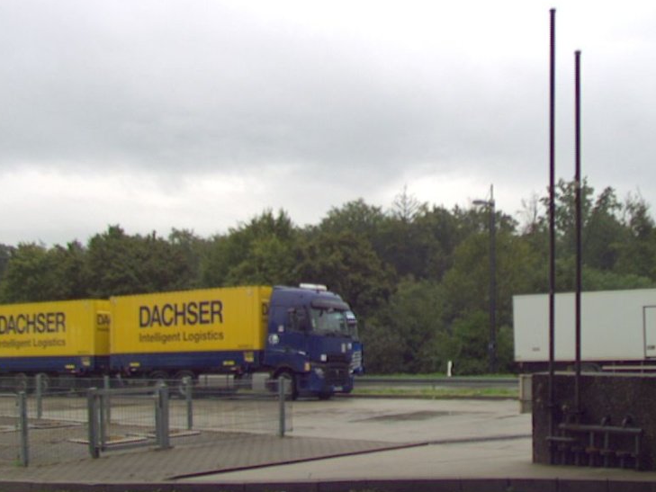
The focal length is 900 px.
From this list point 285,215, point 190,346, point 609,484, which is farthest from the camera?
point 285,215

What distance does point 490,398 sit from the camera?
2923 cm

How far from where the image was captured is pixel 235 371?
32.1 m

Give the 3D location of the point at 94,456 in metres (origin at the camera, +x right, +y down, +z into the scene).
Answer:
(-3.07, 2.68, 11.64)

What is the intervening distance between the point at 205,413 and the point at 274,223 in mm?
41927

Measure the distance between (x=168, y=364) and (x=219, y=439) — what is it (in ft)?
66.5

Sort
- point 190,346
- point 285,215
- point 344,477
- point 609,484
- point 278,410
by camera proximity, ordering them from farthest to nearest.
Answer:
point 285,215 → point 190,346 → point 278,410 → point 344,477 → point 609,484

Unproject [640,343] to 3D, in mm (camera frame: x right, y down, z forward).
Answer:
(12641, 3818, 35771)

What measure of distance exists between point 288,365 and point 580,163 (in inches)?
851

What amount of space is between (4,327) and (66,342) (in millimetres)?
3986

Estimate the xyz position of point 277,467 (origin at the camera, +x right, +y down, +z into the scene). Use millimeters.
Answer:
(-618, 2603, 10703)

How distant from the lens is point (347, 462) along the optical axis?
11.0 meters

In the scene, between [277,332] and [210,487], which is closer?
[210,487]

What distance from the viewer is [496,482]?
9256 mm

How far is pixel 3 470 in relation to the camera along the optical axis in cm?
1091

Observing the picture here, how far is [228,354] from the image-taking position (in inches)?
1271

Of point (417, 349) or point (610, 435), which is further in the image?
point (417, 349)

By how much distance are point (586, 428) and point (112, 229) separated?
59.6 m

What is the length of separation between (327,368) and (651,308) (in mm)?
14123

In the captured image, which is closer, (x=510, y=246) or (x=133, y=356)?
(x=133, y=356)

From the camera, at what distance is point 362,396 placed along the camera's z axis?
32794mm

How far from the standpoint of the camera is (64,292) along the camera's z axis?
6147 centimetres

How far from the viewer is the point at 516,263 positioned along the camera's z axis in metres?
48.9
